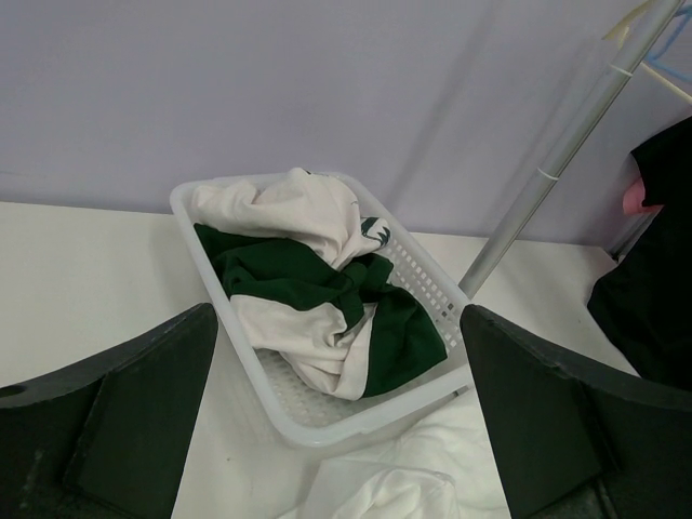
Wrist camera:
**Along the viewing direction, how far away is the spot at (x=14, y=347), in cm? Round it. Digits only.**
40

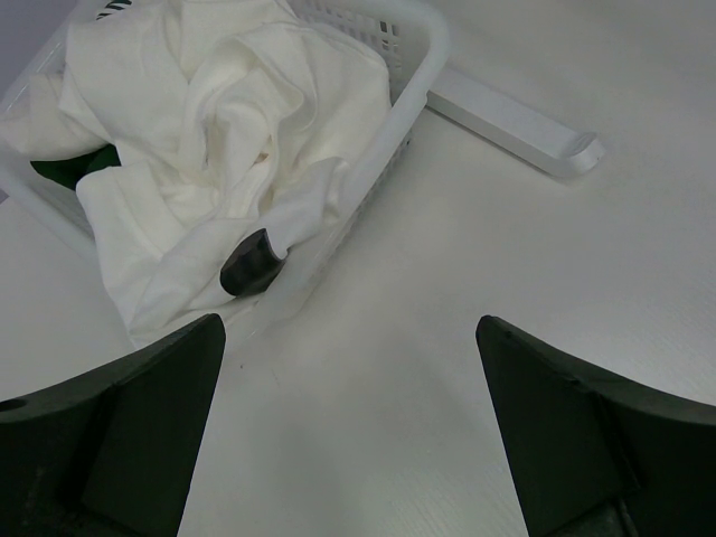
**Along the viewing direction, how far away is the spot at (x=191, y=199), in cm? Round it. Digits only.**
29

